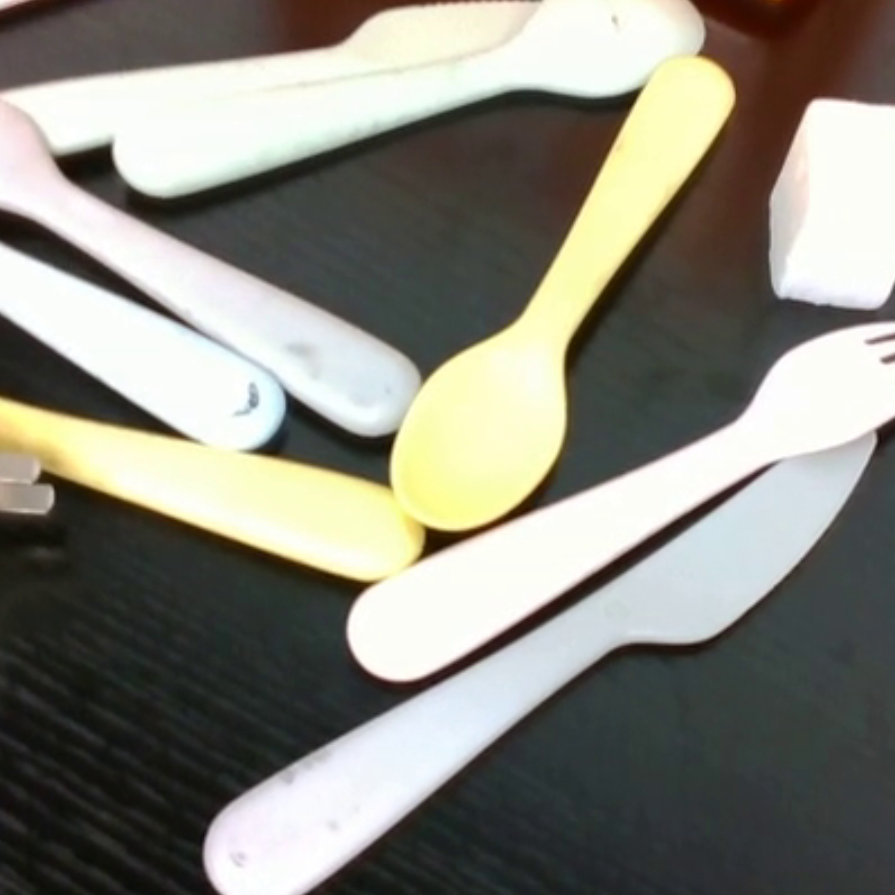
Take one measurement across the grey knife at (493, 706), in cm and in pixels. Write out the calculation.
Physical size ≈ 16.3 cm
Endpoints: (212, 883), (860, 477)
Size in pixels = √((860 - 212)² + (883 - 477)²) = 765 px
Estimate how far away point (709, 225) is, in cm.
34.0
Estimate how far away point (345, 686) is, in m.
0.275
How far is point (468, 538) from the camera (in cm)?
29.0
